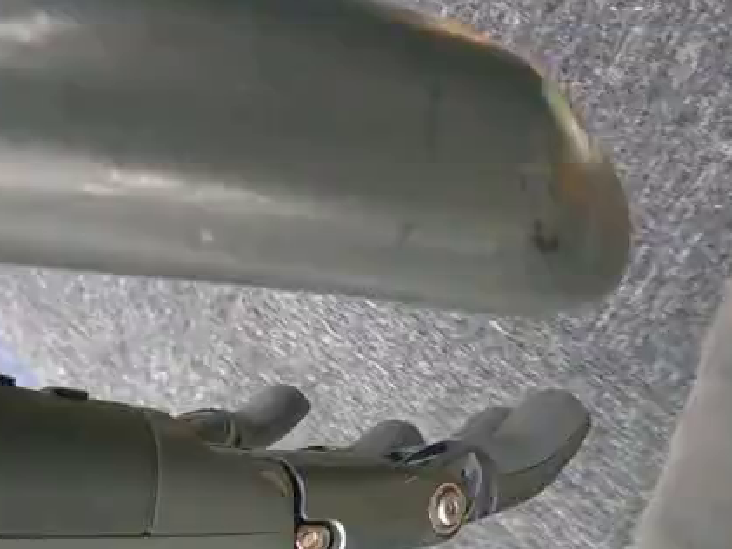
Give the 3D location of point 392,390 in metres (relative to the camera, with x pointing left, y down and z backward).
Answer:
(-0.029, 0.130, -0.837)

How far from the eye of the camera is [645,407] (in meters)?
0.651

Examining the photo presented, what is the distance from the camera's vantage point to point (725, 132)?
56.5 centimetres

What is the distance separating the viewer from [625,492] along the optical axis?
68.1cm

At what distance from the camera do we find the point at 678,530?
0.250 m

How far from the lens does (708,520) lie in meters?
0.242

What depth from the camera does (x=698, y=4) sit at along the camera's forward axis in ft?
1.829

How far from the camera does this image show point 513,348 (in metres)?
0.724

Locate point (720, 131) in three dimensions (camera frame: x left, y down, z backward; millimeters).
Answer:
(-265, -107, -567)

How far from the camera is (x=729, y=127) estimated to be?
22.16 inches

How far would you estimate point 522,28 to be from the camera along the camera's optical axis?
644 millimetres
